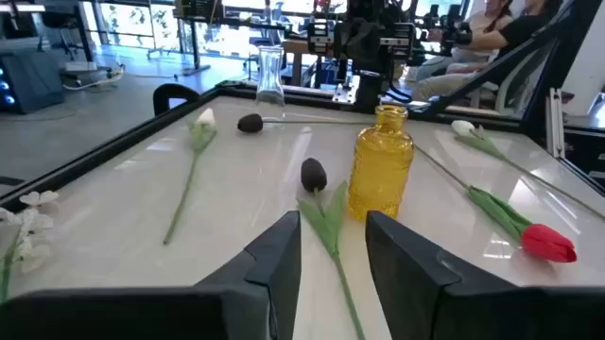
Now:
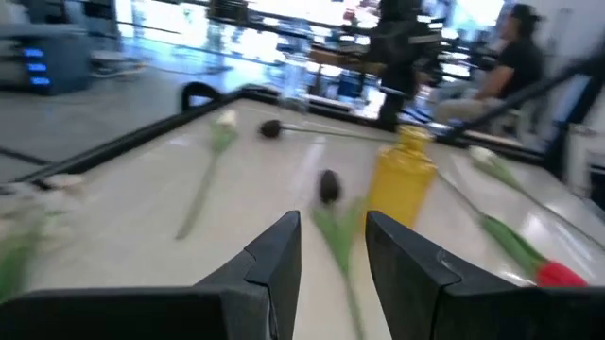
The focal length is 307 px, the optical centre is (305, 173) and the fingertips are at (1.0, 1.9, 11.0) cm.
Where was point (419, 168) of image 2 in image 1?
[399, 147]
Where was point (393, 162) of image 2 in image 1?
[374, 144]
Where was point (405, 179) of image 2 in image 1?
[387, 160]
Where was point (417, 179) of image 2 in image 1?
[399, 158]
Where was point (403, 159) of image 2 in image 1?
[383, 139]
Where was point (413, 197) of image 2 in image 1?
[397, 176]
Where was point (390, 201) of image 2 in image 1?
[375, 182]
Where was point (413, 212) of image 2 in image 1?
[398, 190]
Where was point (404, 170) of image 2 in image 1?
[385, 150]
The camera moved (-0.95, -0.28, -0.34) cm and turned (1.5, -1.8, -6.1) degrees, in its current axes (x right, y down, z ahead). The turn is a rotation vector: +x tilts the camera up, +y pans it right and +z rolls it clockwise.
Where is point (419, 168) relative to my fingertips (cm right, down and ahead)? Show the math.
Same point in image 1: (399, 147)
Lens distortion: small
With the camera's turn undone = (399, 147) rotated by (-1.5, 1.8, 6.1) degrees = (411, 166)
Disparity in x = 411 − 419 = -8 px, too small to triangulate
Depth ≈ 32.5 cm
Right of the camera = (x − centre x) × depth ÷ focal length = (419 − 305) × 32.5 ÷ 307 = 12.1 cm
Down from the camera = (y − centre y) × depth ÷ focal length = (168 − 173) × 32.5 ÷ 307 = -0.5 cm
From the fingertips = (right, down, depth) − fingertips = (12.1, -0.5, 32.5) − (1.0, 1.9, 11.0) = (11.1, -2.4, 21.5) cm
Is that point where the fingertips would close? no
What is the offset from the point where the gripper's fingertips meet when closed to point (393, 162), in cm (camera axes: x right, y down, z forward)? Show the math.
Same point in image 1: (374, 144)
Lens distortion: small
With the camera's turn undone = (374, 144) rotated by (-1.5, 1.8, 6.1) degrees = (386, 160)
Disparity in x = 386 − 393 = -7 px, too small to triangulate
Depth ≈ 32.9 cm
Right of the camera = (x − centre x) × depth ÷ focal length = (393 − 305) × 32.9 ÷ 307 = 9.4 cm
Down from the camera = (y − centre y) × depth ÷ focal length = (162 − 173) × 32.9 ÷ 307 = -1.2 cm
From the fingertips = (right, down, depth) − fingertips = (9.4, -1.2, 32.9) − (1.0, 1.9, 11.0) = (8.4, -3.1, 21.9) cm
Is that point where the fingertips would close? no
